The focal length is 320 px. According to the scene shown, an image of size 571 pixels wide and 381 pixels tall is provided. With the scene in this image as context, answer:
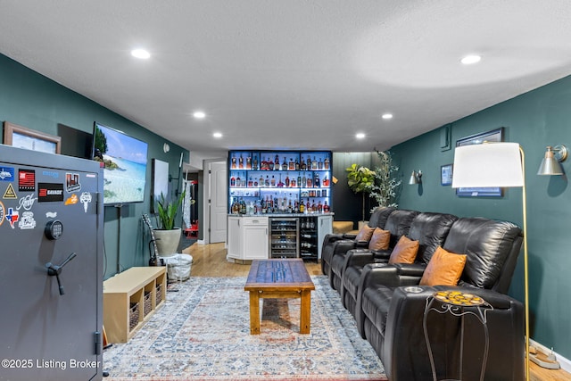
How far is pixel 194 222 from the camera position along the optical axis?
1169cm

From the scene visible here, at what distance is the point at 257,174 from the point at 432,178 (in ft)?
11.3

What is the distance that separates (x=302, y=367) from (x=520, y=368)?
1.44m

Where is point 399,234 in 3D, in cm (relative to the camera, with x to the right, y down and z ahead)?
(142, 54, 401)

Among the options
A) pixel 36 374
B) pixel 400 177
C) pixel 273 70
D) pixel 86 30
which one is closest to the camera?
pixel 36 374

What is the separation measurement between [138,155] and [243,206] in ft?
9.17

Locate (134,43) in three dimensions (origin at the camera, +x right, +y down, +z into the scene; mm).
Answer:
(-907, -883, 1933)

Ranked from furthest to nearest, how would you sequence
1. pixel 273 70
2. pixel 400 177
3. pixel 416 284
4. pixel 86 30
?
1. pixel 400 177
2. pixel 416 284
3. pixel 273 70
4. pixel 86 30

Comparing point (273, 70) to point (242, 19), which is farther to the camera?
point (273, 70)

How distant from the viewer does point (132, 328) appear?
296cm

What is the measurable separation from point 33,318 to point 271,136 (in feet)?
13.3

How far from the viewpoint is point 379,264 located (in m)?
3.02

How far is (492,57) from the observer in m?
2.12

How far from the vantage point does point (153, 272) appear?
11.6 ft

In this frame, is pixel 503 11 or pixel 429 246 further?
pixel 429 246

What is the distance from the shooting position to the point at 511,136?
3.05 metres

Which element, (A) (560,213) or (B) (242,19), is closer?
(B) (242,19)

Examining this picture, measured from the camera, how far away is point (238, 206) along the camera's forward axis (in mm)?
6461

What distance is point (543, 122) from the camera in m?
2.67

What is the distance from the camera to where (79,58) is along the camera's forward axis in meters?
2.16

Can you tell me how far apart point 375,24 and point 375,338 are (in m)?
2.20

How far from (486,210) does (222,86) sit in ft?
9.69

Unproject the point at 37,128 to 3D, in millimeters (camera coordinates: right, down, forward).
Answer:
(-1911, -482, 2486)
